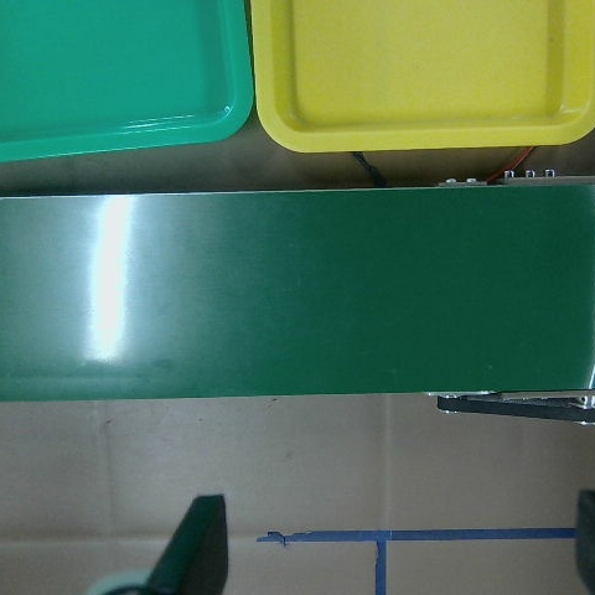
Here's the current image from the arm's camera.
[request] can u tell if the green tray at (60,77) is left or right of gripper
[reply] left
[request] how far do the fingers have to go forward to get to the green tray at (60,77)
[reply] roughly 31.2 centimeters
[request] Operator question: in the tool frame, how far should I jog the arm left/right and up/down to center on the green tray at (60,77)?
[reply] 24.7 centimeters to the left, 20.4 centimeters up
